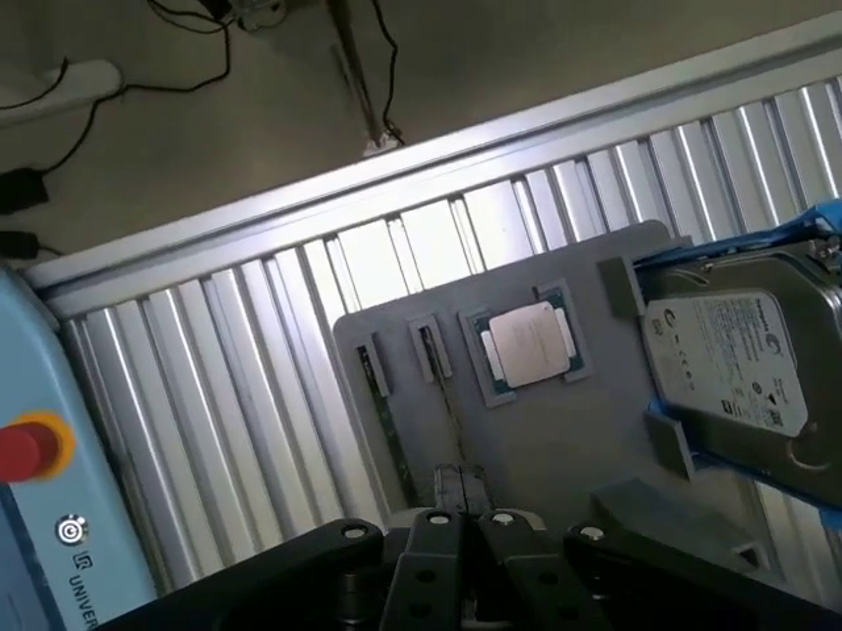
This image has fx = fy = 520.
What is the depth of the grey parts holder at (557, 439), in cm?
30.9
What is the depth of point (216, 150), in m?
1.18
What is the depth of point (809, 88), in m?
0.31
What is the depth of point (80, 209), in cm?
117.8
